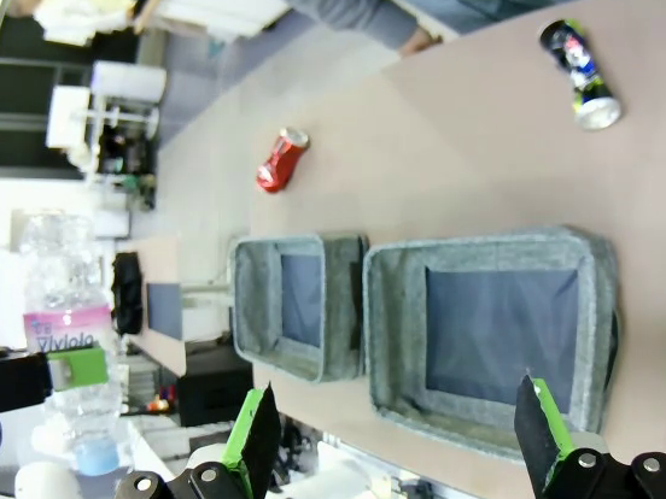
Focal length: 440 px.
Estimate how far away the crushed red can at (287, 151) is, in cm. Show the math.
Real size: about 13.0 cm
Endpoints: (264, 190), (300, 130)
Size in pixels = sqrt((300 - 264)^2 + (190 - 130)^2) = 70 px
Distance = focal length * real size / size in pixels = 440 * 13.0 / 70 = 81.7 cm
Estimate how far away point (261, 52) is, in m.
2.87
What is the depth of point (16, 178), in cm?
467.4
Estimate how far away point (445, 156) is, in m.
0.55
